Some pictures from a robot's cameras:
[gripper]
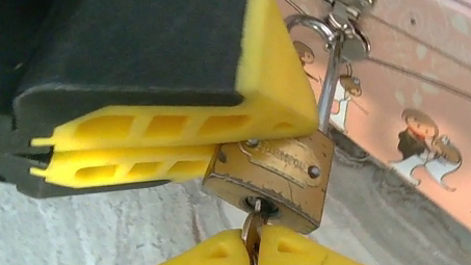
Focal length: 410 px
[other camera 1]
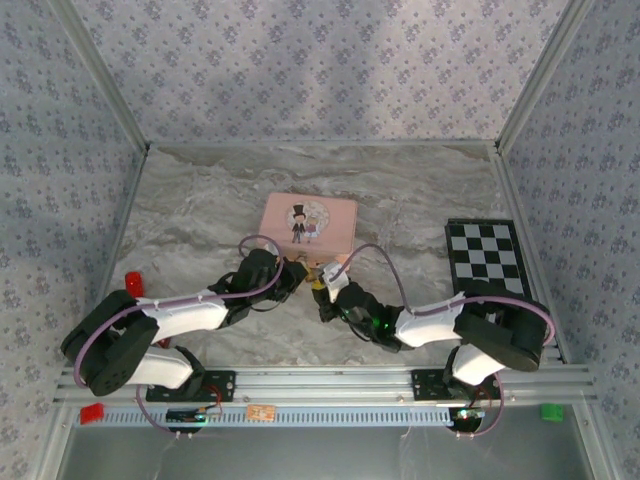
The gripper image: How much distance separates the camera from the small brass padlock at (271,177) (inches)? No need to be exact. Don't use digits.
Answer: Four inches
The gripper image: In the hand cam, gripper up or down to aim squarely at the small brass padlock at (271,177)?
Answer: Up
